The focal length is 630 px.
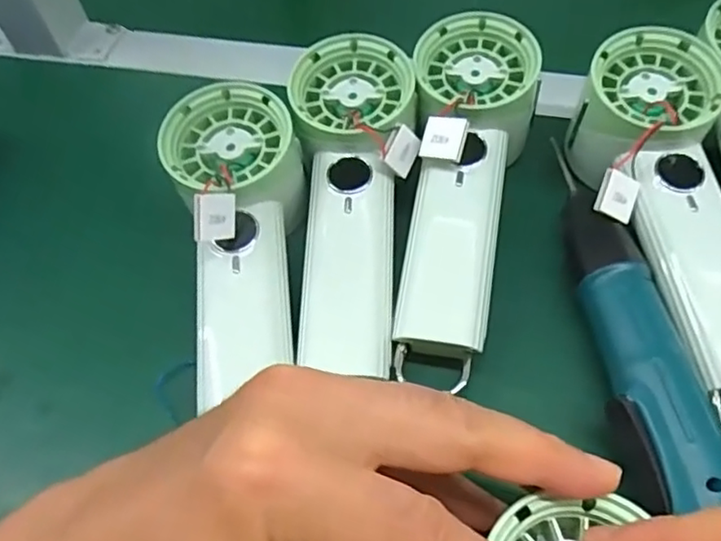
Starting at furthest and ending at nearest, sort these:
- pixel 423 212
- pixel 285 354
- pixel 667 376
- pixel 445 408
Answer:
pixel 423 212
pixel 285 354
pixel 667 376
pixel 445 408

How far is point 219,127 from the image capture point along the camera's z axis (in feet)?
1.018

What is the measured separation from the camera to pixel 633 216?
0.955ft

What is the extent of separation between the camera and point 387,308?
0.280 meters

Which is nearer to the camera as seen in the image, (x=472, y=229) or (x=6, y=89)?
(x=472, y=229)

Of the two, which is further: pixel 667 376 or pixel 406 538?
pixel 667 376

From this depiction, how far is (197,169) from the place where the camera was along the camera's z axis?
0.303m

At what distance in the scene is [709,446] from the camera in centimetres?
22.6

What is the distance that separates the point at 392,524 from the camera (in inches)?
6.10

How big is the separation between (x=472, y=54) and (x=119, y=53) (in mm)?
260

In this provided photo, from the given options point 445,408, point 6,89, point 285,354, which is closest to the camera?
point 445,408

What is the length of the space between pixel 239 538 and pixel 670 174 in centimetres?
24.5

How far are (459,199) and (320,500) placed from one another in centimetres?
18.1

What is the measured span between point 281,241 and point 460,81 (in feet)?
0.408

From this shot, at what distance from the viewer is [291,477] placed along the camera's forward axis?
14.8cm

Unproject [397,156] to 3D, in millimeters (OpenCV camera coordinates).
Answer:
(17, -54, 300)

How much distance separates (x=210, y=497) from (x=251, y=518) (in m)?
0.012

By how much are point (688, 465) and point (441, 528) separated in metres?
0.113

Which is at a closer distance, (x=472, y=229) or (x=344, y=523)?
(x=344, y=523)

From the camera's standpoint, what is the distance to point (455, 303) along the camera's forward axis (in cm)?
27.5

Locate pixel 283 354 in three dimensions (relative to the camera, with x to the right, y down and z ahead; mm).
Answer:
(-33, 36, 270)

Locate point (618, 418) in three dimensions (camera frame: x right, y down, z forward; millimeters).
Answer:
(99, 56, 239)

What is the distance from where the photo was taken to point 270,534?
0.149m
